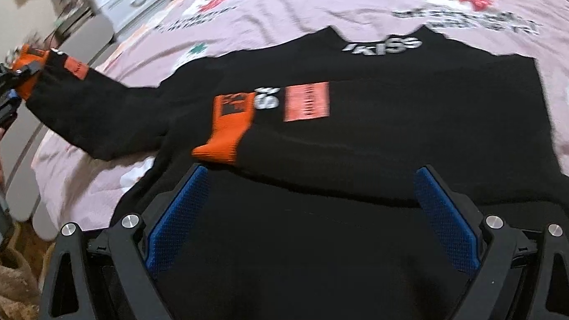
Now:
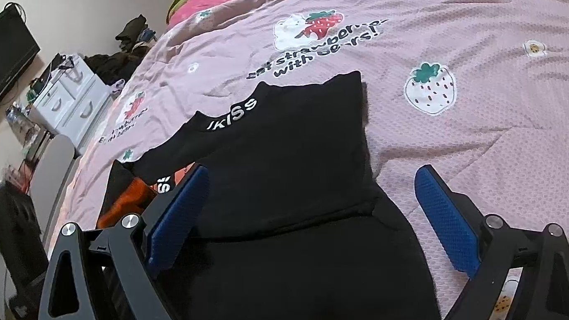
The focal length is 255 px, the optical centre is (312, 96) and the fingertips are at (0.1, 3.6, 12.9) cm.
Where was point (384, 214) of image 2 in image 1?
out of view
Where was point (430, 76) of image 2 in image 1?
out of view
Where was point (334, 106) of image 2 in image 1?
[523, 81]
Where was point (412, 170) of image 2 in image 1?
out of view
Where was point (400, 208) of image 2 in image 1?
out of view
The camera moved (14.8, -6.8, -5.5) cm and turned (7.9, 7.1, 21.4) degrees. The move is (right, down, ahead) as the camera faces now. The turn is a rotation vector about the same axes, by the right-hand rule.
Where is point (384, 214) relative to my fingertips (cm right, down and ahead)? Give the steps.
Same point in image 1: out of view, so can't triangulate
Depth: about 17.2 cm
Right of the camera: about 5.4 cm
Down from the camera: about 8.9 cm
Offset = (right, down, depth) - fingertips = (5.4, 8.9, 17.2) - (0.1, 3.6, 12.9) = (5.3, 5.3, 4.3) cm
Between the fingers? no
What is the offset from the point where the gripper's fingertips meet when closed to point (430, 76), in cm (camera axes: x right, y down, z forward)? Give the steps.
Same point in image 1: out of view, so can't triangulate
Depth: about 26.5 cm
Right of the camera: about 13.3 cm
Down from the camera: about -2.2 cm
Offset = (right, down, depth) - fingertips = (13.3, -2.2, 26.5) - (0.1, 3.6, 12.9) = (13.2, -5.8, 13.6) cm
Between the fingers? no
